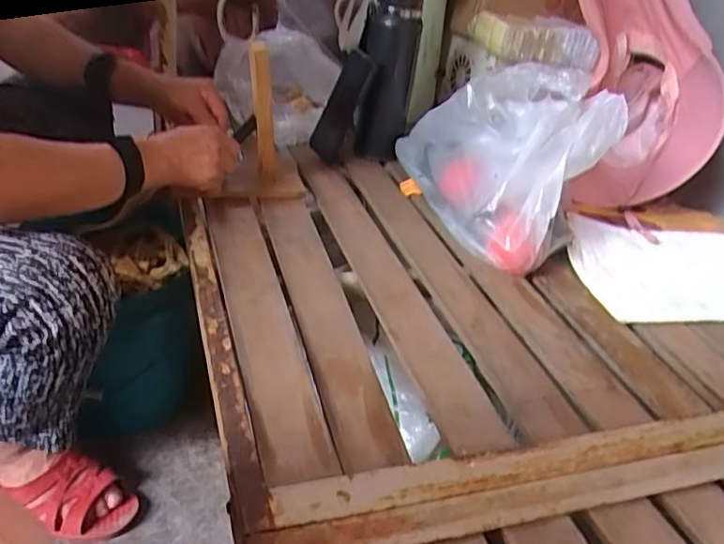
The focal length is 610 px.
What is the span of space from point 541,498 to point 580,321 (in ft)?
0.93

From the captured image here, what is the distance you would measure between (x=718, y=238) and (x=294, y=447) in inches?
30.01

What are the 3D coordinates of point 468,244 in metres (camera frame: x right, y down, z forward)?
(0.139, -0.036, 0.795)

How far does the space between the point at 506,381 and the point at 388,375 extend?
0.27 metres

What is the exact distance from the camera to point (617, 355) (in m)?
0.66

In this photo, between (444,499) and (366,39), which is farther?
(366,39)

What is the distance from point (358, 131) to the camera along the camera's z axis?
104.4 cm

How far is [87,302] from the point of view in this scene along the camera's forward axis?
0.55 metres

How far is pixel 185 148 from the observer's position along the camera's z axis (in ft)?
2.10

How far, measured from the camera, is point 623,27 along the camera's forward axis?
1.13 metres

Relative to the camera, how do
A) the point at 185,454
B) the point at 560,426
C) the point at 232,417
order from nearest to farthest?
the point at 232,417 < the point at 560,426 < the point at 185,454

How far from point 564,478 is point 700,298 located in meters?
0.39

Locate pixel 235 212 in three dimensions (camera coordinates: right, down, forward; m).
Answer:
(-0.159, -0.075, 0.764)

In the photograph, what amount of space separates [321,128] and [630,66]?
582 millimetres

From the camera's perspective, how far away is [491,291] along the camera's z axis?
744 mm

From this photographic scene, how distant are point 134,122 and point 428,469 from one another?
2.419 feet

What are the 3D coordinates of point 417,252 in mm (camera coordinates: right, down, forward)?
(73, -25, 792)

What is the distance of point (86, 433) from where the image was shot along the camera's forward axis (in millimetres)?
874

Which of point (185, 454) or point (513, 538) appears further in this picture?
point (185, 454)

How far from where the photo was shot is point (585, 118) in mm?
739

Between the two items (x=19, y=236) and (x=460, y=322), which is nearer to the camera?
(x=19, y=236)

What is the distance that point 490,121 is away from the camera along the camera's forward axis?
82.8 cm

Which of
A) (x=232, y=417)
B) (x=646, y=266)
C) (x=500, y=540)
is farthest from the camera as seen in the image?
(x=646, y=266)
